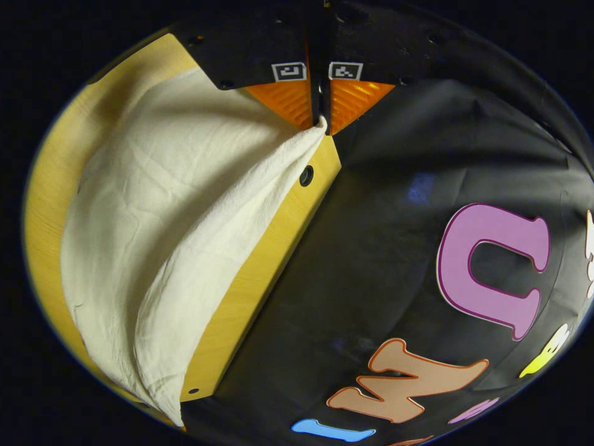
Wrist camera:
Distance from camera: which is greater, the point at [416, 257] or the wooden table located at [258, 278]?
wooden table located at [258, 278]

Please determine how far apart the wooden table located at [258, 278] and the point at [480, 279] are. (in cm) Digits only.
49.7

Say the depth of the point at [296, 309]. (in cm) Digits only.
43.3

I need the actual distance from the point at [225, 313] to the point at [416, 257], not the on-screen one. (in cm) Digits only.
44.6

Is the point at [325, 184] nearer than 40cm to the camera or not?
No.

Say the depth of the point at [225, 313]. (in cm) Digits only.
39.9

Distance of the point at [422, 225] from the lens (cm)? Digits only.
36.2

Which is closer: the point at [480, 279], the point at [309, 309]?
point at [480, 279]

